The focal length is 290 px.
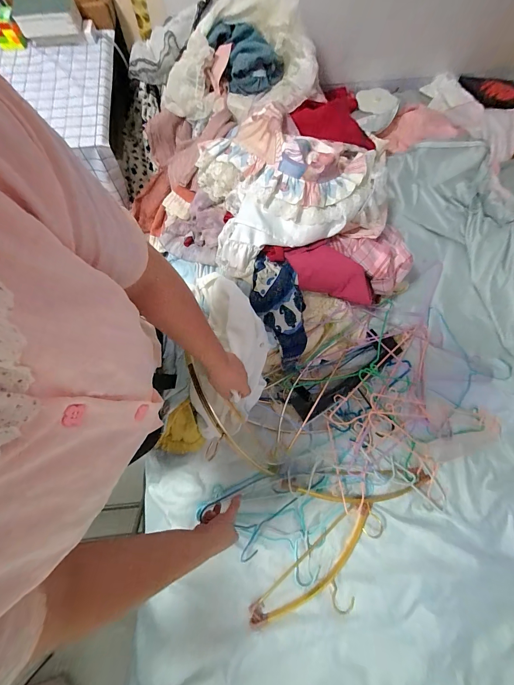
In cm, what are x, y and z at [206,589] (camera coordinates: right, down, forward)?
(-11.4, 54.8, 67.0)

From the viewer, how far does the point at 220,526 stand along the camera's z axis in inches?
18.92

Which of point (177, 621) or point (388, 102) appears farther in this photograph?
point (388, 102)

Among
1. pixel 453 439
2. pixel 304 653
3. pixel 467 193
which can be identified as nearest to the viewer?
pixel 304 653

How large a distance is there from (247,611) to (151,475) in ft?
1.188

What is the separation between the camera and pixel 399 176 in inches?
39.28

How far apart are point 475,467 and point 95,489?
2.833 feet

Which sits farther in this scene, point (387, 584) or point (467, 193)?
point (467, 193)

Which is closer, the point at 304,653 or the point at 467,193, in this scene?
the point at 304,653

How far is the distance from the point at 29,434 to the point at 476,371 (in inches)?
38.51

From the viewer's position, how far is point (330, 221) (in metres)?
0.713

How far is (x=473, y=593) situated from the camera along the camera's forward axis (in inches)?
25.63

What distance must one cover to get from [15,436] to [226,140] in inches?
29.94

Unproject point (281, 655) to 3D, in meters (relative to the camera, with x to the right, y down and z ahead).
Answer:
(0.048, 0.618, 0.603)

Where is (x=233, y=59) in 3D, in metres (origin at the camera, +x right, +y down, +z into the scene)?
(-0.061, -0.736, 0.735)

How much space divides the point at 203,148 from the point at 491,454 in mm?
1040

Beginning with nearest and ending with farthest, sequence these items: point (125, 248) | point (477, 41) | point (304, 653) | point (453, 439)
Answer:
point (125, 248), point (304, 653), point (453, 439), point (477, 41)

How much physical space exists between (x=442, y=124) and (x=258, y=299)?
2.894ft

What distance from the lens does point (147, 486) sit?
0.752 metres

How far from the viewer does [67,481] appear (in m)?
0.222

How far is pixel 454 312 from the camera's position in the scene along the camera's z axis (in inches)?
35.43

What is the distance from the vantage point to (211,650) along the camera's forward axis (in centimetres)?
62.5

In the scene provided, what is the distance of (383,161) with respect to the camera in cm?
95.6
